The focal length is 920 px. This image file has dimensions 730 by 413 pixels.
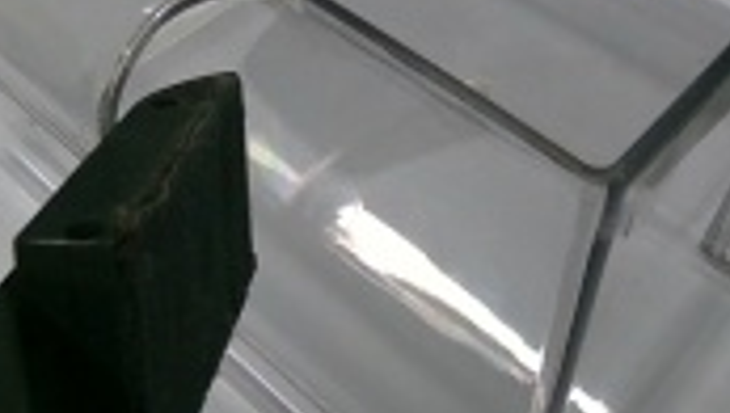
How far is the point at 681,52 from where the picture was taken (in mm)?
223

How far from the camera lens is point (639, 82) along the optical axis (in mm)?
218

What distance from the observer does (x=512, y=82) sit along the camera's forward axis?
0.219m

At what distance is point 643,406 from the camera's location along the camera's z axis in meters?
0.168

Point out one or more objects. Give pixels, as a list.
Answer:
- drawer [394, 48]

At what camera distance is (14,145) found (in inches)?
8.45
